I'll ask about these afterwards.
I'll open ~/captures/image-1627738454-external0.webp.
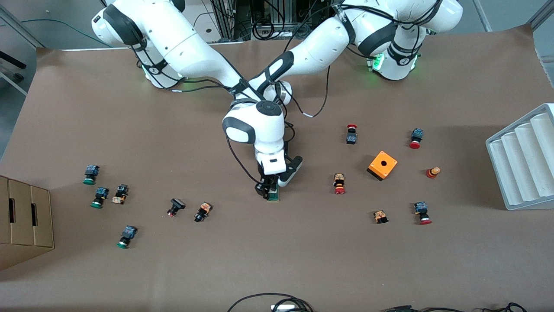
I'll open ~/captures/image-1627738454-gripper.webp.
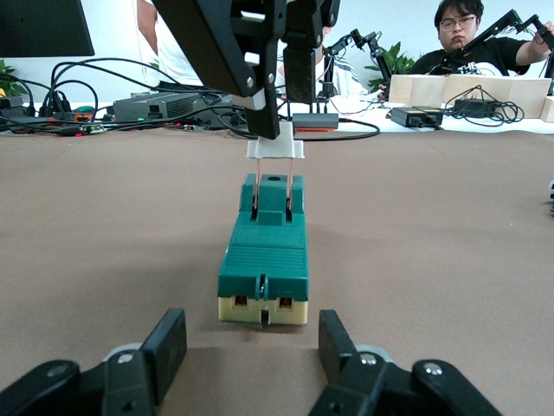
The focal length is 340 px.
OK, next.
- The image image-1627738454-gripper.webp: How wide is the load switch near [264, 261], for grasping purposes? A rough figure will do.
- 4 centimetres
